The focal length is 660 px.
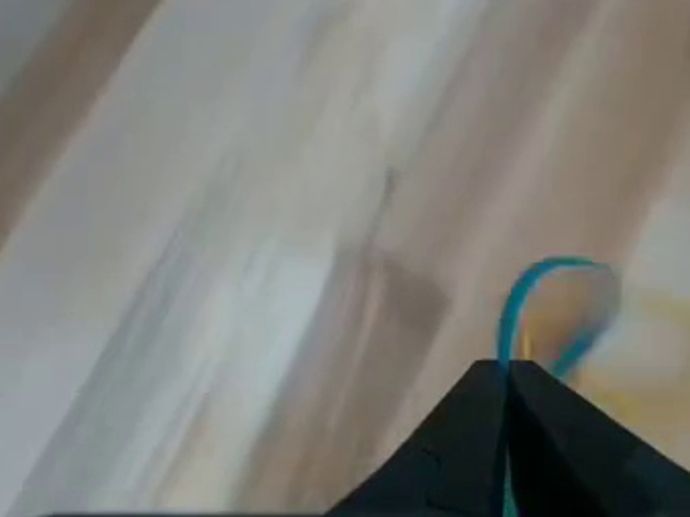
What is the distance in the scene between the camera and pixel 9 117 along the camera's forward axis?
0.229 metres

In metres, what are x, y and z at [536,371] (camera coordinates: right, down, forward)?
(0.030, 0.018, 0.099)

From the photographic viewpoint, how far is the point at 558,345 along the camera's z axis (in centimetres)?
19.6

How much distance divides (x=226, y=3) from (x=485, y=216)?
11.2 cm

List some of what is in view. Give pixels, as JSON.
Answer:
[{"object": "teal band", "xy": [532, 296]}]

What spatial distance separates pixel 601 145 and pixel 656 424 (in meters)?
0.091

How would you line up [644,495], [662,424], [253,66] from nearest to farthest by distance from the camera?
[644,495], [662,424], [253,66]

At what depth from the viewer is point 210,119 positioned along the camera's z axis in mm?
223

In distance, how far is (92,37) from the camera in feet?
0.762

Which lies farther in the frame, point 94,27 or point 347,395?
point 94,27

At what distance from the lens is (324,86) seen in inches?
8.71

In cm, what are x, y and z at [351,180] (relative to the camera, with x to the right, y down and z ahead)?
(0.3, -2.5, 21.4)

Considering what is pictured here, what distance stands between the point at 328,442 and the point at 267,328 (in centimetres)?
3.9

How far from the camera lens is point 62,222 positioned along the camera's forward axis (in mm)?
220

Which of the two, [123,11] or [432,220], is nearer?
[432,220]

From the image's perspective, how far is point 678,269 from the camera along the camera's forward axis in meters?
0.197

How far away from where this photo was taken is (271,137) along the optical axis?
21.9 cm

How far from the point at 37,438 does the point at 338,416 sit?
0.088 metres
